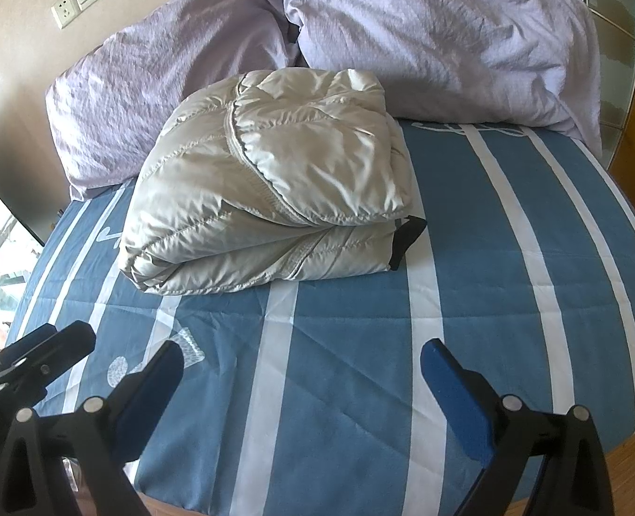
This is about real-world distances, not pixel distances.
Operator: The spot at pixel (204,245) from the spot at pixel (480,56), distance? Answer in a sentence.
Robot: Measured point to point, the spot at pixel (204,245) and the spot at pixel (480,56) are 47.8 centimetres apart.
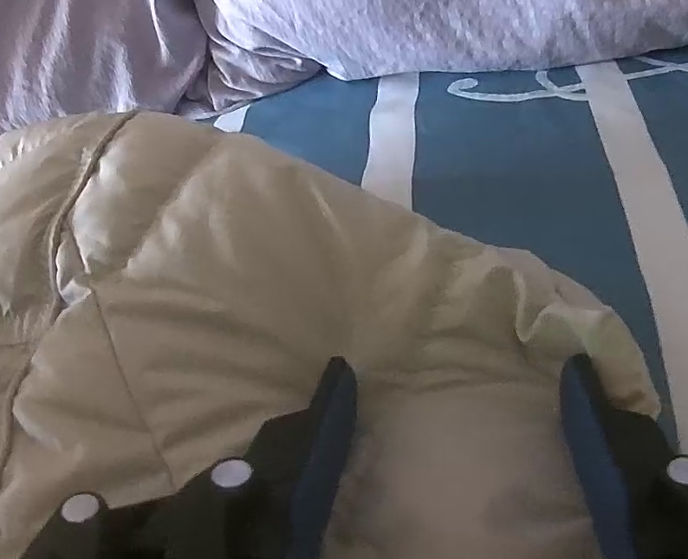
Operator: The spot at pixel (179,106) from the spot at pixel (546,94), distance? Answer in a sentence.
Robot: Measured point to point, the spot at pixel (179,106) and the spot at pixel (546,94) are 28.2 centimetres apart.
